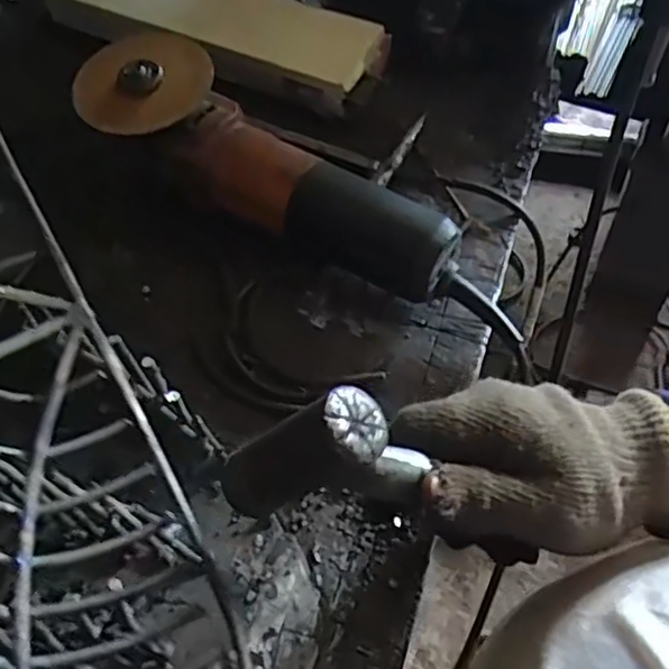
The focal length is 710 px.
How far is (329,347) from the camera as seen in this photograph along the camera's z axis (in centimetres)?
47.4

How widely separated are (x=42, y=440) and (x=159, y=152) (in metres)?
0.247

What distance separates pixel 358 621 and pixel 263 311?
0.209 metres

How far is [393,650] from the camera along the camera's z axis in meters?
0.360

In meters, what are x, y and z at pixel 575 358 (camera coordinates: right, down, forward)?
(0.503, 0.050, 1.488)

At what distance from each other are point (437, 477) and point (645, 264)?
1347 mm

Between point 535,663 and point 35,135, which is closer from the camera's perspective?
point 535,663

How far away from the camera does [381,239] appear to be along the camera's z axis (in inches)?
17.64

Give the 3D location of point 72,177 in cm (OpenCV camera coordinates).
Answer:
(-20.8, -12.4, 56.5)

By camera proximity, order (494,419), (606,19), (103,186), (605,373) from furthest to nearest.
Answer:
(605,373), (606,19), (103,186), (494,419)

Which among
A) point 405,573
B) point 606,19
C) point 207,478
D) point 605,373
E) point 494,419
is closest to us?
point 494,419

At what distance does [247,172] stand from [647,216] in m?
1.202

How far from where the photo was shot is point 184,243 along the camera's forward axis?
1.711 feet

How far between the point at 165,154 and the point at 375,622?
32.1 cm

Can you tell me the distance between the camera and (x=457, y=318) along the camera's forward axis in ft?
1.564

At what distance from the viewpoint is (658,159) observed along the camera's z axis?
1.447 m

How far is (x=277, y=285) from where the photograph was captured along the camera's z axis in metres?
0.493

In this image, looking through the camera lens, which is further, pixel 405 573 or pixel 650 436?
pixel 405 573

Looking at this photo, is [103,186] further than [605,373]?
No

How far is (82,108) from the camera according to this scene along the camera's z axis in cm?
47.2

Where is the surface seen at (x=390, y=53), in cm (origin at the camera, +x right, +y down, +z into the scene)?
(4.4, -22.5, 56.9)

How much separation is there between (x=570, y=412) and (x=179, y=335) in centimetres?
26.5

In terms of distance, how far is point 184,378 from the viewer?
1.506 ft
